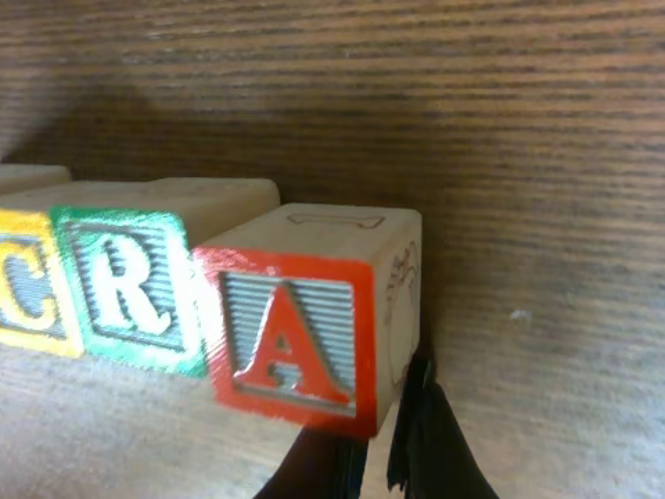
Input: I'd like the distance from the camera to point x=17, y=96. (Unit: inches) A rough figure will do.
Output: Its depth is about 5 in.
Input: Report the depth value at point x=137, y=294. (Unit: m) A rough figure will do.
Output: It's 0.08 m away.
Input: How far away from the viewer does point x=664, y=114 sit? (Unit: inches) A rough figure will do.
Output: Maybe 3 in.
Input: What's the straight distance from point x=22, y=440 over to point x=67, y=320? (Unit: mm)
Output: That's roughly 125 mm.
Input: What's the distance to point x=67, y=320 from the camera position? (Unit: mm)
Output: The camera is 87 mm from point x=67, y=320.
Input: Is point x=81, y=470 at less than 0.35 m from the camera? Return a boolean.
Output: true
